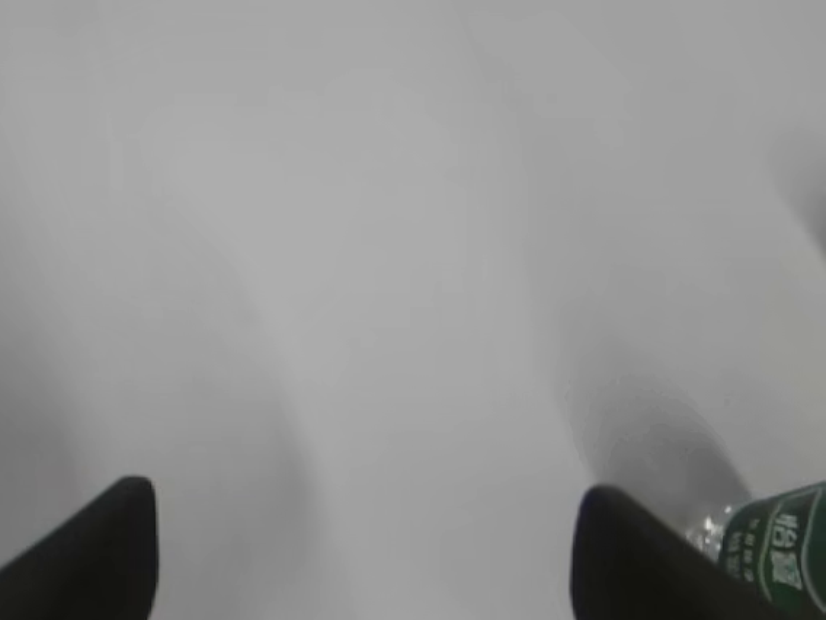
1. Which way should you move, and how far in each direction, so you point directly at the bottle at column 783, row 550?
a) 13 centimetres left, 7 centimetres up
b) 13 centimetres left, 7 centimetres down
c) 13 centimetres right, 7 centimetres down
d) 13 centimetres right, 7 centimetres up
c
2. What's the remaining forward stroke to the bottle at column 783, row 550?
a) 14 centimetres
b) 5 centimetres
c) 3 centimetres
d) 8 centimetres
d
